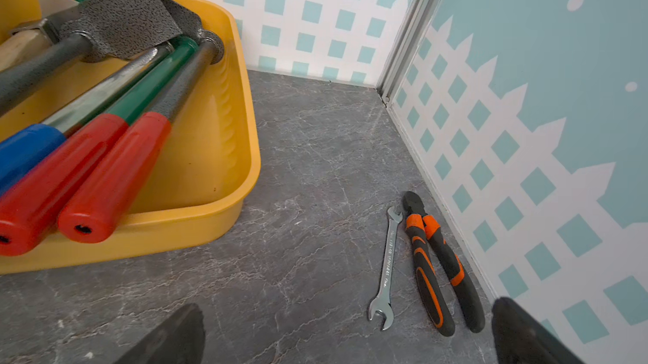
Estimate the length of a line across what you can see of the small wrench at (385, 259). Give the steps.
Physical size ≈ 12.1 cm
Edges: (380, 315), (390, 206)
Size in pixels = √((390 − 380)² + (315 − 206)²) = 109 px
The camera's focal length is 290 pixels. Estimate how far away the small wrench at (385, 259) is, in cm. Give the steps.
Distance = focal length × physical size ÷ size in pixels = 290 × 12.1 ÷ 109 = 32.2 cm
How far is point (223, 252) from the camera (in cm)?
26.0
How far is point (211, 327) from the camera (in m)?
0.220
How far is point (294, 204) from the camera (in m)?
0.320
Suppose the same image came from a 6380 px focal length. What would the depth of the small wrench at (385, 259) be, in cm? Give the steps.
Distance = focal length × physical size ÷ size in pixels = 6380 × 12.1 ÷ 109 = 708.2 cm
